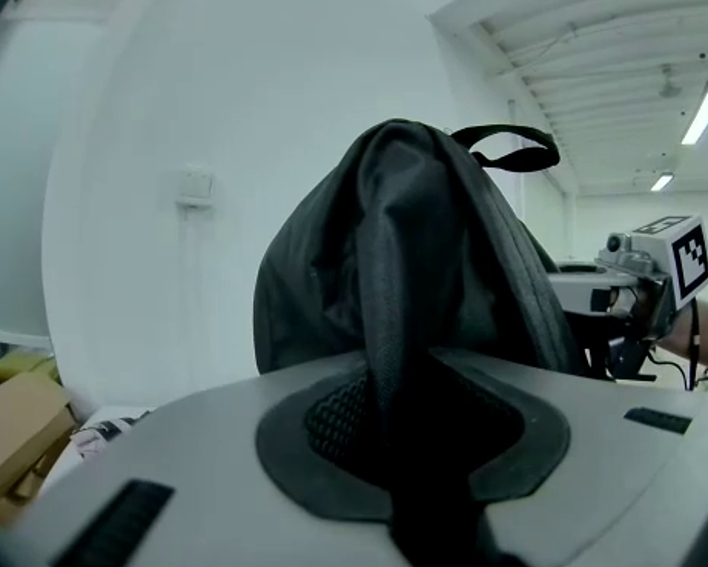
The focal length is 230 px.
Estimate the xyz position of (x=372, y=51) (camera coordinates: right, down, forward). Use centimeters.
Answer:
(2.5, -90.5, 64.2)

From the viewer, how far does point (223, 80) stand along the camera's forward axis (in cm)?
45.4

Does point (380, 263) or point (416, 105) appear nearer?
point (380, 263)

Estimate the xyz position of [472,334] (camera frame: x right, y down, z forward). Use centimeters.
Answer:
(5.7, 2.7, 10.6)

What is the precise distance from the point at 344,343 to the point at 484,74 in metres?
2.061

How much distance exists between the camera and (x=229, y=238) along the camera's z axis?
0.567m

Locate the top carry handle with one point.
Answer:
(507, 145)

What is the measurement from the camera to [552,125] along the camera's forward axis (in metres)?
1.735

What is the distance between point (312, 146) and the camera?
0.628m

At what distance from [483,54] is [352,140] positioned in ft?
4.668

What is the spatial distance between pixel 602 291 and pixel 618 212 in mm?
5749

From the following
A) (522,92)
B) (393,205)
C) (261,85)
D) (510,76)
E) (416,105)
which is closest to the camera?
(393,205)

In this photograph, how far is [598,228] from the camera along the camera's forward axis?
3.020 m

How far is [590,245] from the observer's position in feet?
10.406

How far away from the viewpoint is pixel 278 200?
2.014ft

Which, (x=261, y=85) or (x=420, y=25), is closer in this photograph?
(x=261, y=85)

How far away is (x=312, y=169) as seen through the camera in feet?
2.114

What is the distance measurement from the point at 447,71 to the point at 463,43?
0.423 m
